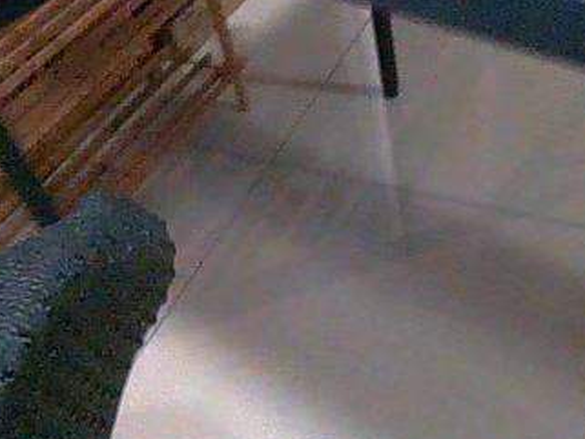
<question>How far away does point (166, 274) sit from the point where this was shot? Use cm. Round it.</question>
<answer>11 cm</answer>
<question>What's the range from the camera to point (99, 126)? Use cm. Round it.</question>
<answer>115 cm</answer>
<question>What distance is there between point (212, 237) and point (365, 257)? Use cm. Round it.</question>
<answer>23 cm</answer>
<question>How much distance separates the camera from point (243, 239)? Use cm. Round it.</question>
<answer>105 cm</answer>
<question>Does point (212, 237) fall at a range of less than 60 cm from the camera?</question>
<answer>no</answer>
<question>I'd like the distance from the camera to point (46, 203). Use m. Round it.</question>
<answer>0.80 m</answer>
